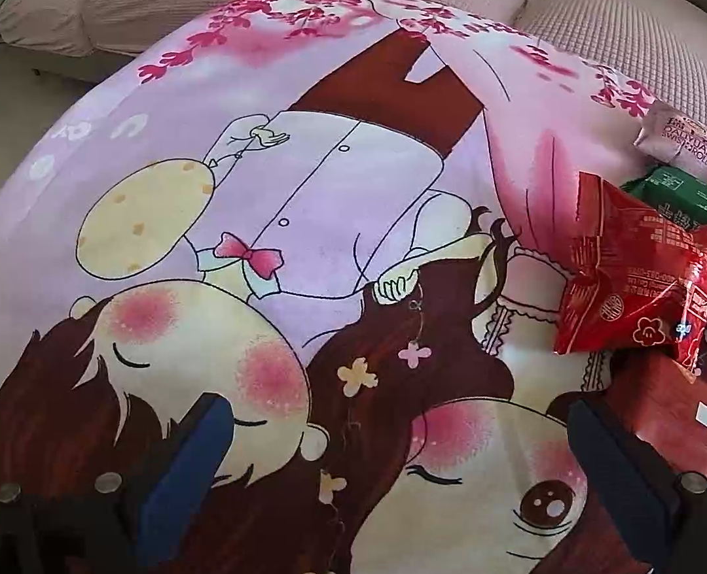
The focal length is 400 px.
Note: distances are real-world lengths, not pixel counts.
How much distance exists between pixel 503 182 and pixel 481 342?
0.074 m

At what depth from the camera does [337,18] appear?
0.233 m

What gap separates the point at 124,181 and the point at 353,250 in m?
0.115

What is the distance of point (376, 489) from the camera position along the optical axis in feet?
0.394

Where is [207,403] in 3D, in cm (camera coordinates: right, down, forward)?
(-4.0, 3.1, 10.1)

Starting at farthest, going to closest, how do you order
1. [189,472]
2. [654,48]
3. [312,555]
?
1. [654,48]
2. [312,555]
3. [189,472]

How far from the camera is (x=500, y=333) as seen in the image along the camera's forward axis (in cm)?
14.1

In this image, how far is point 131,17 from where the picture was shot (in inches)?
18.14

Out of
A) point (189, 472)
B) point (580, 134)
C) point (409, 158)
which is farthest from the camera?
point (580, 134)

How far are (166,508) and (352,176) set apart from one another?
0.439 ft

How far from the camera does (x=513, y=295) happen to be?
5.71 inches

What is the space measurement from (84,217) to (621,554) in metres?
0.264

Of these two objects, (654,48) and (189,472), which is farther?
(654,48)

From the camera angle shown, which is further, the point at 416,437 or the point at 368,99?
the point at 368,99

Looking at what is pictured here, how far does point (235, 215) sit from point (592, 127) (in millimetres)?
198

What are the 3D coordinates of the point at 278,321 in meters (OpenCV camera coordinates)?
(-0.026, 0.012, 0.139)

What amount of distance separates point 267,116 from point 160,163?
55mm

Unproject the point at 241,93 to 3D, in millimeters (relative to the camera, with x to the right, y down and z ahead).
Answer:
(-60, -99, 186)

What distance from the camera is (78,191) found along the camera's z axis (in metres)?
0.161

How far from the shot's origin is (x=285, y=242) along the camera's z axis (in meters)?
0.146

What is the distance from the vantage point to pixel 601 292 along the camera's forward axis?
12.0cm

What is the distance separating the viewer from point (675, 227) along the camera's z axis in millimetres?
106

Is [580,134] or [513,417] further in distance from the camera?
[580,134]
